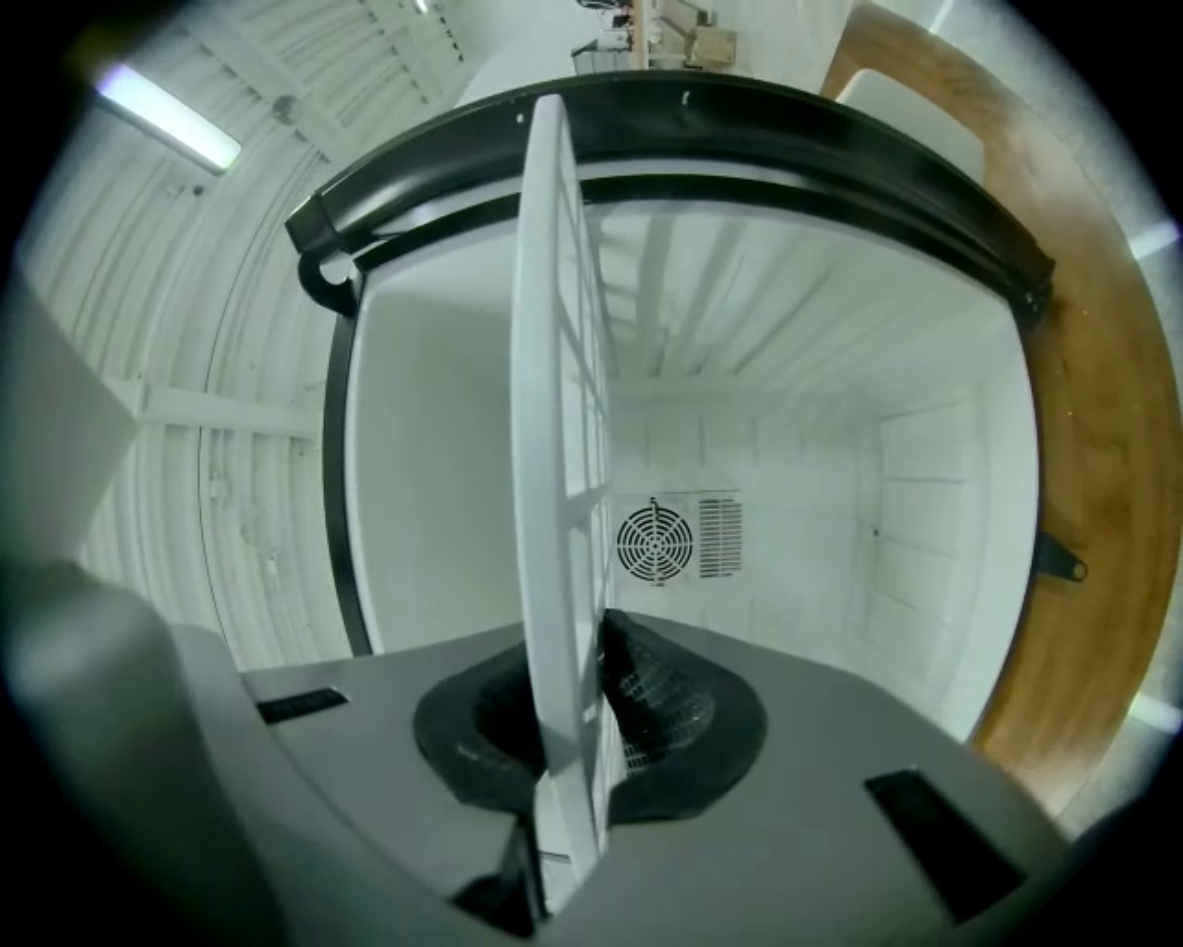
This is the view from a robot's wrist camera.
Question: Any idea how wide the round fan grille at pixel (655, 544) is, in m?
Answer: 0.079 metres.

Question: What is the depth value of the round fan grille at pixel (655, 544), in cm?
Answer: 28.7 centimetres.

